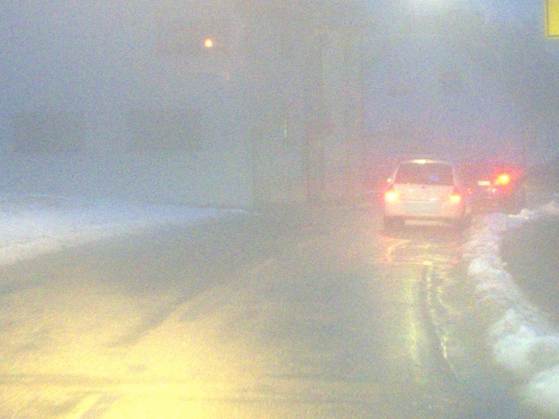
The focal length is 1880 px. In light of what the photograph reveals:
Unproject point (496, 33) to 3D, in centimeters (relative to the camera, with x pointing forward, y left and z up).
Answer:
(2532, -294, 237)

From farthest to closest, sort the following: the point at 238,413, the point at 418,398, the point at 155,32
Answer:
the point at 155,32
the point at 418,398
the point at 238,413

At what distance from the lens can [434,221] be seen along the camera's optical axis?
3624cm

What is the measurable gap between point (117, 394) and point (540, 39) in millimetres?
14970

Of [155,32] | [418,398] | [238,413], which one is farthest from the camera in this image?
[155,32]

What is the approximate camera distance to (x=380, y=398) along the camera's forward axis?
1140cm

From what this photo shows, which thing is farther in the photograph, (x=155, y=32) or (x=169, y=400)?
(x=155, y=32)

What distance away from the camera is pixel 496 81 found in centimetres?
2538

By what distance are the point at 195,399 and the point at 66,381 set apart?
97cm

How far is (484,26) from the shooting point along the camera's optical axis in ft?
83.3

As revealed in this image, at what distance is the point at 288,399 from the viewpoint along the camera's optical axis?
36.5ft

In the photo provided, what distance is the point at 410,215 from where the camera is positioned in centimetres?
3628

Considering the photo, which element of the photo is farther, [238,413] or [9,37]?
[9,37]

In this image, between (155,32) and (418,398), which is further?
(155,32)

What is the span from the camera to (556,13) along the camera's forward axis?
25238 millimetres

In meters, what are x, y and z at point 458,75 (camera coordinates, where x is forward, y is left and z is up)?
(25.46, -2.44, 1.81)

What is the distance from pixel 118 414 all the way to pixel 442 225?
26.0 metres

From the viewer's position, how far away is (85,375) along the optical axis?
12161mm

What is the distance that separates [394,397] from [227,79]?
3965cm

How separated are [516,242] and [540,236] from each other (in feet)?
1.10

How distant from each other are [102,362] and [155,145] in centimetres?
3914

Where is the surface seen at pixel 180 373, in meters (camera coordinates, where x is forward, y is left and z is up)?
(12.40, 0.65, -1.07)

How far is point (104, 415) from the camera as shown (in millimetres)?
10447
